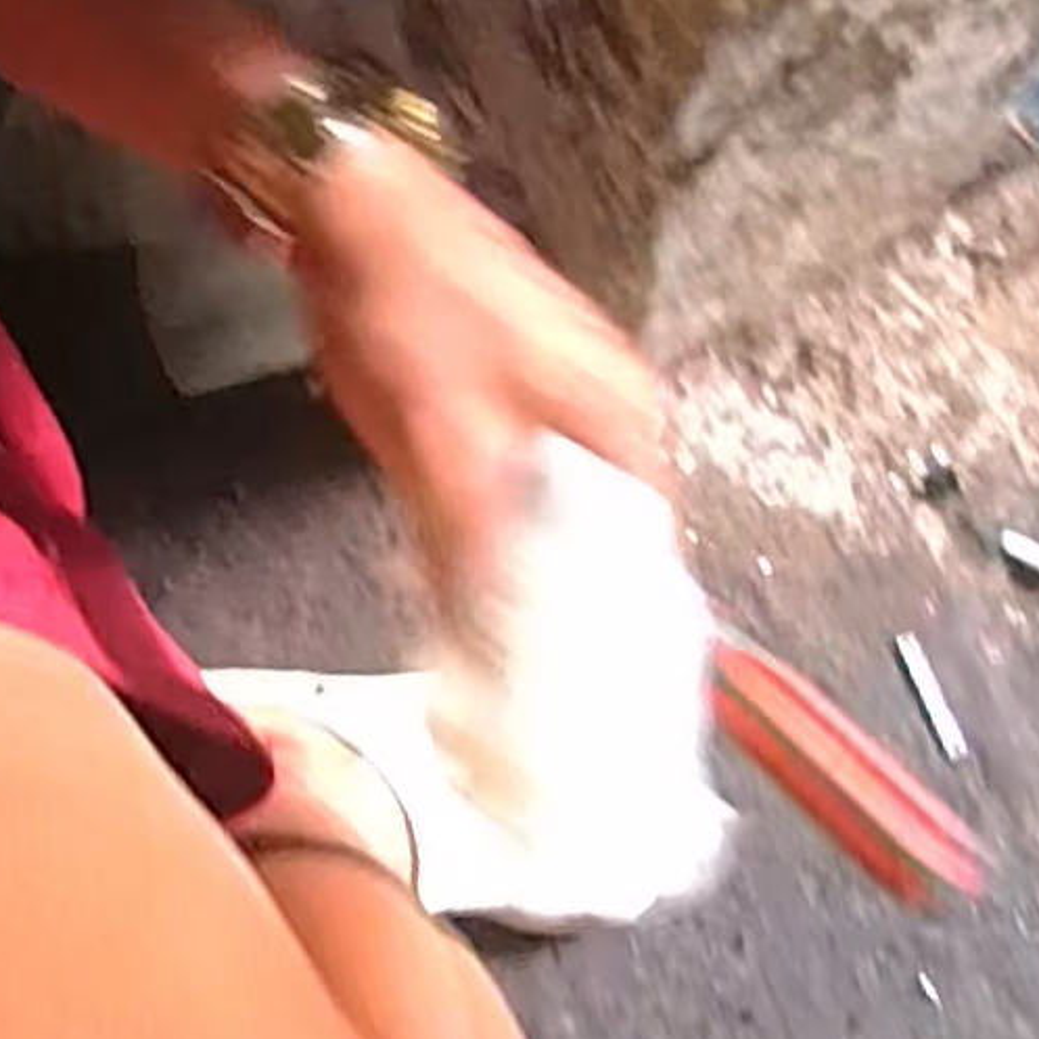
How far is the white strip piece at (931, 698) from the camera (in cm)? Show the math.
Edge pixels: (899, 634), (961, 763)
True span ≈ 7.3 cm
Span in the image = √((961 − 899)² + (763 − 634)²) = 143 px
Focal length ≈ 1330 px
Depth = focal length × true span ÷ span in the image = 1330 × 7.3 ÷ 143 = 67.9 cm
